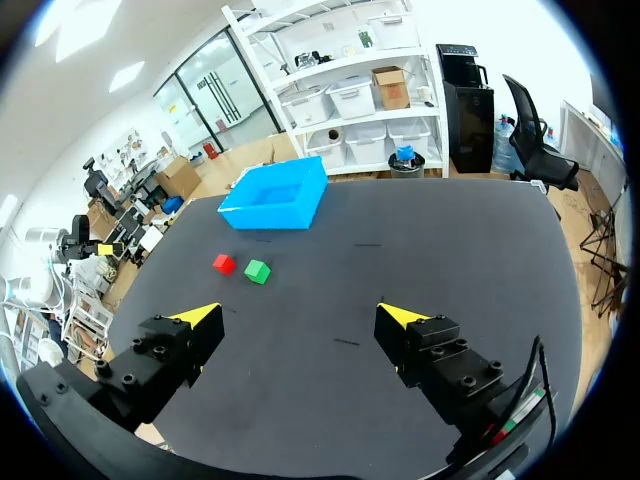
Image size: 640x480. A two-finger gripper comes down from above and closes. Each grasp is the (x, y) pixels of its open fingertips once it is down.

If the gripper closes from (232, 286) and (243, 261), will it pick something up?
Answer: No

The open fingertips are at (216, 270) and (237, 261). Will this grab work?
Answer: Yes

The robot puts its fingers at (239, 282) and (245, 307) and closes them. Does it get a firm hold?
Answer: No

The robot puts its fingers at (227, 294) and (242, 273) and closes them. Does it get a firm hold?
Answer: No

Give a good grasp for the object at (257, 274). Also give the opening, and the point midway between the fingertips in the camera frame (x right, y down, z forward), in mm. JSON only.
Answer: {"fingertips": [[251, 292], [276, 261]], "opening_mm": 74, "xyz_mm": [-79, 77, 366]}

